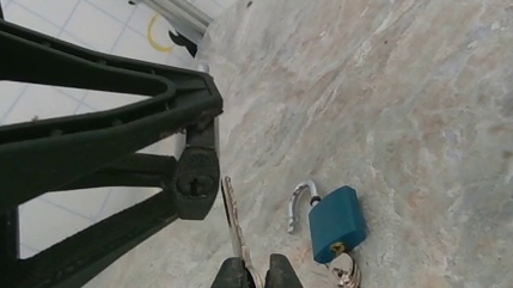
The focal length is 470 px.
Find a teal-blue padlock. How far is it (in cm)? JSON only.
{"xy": [336, 222], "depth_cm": 27.8}
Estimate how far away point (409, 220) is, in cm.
25.3
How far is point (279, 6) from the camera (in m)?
0.589
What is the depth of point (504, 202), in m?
0.214
